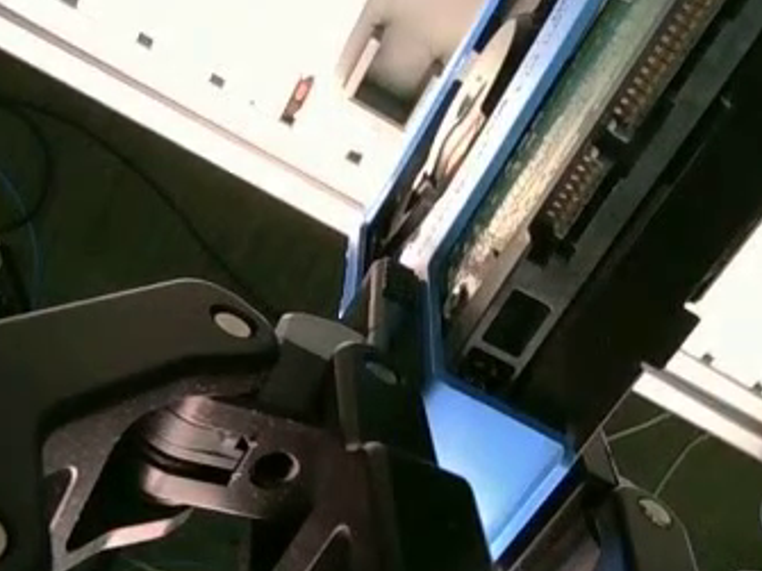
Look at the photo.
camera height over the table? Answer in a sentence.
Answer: The camera is 48.6 cm above the table.
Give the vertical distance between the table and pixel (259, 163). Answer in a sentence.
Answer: Pixel (259, 163) is 0.0 cm above the table.
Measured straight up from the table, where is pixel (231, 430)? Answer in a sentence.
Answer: Pixel (231, 430) is 39.4 cm above the table.
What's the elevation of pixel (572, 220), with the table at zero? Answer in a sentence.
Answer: Pixel (572, 220) is 36.3 cm above the table.
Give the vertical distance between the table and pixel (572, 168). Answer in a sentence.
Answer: Pixel (572, 168) is 36.1 cm above the table.
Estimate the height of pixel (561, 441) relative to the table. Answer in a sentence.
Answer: Measured up from the table, pixel (561, 441) is at 37.2 cm.
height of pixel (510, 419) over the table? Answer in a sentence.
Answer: Pixel (510, 419) is 37.3 cm above the table.
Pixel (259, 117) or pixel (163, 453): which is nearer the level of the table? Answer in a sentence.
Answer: The one that's lower is pixel (259, 117).
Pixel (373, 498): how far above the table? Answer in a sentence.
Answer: Pixel (373, 498) is 41.2 cm above the table.
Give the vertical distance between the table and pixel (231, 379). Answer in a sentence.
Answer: Pixel (231, 379) is 39.4 cm above the table.
